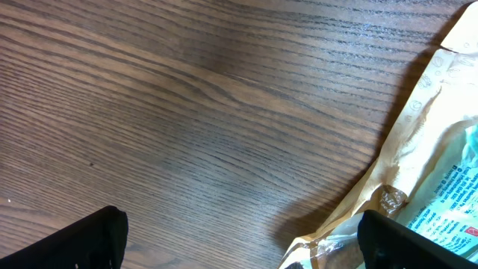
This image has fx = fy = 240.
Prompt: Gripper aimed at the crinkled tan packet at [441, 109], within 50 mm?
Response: No

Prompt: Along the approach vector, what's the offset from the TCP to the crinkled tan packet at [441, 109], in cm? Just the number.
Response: 5.9

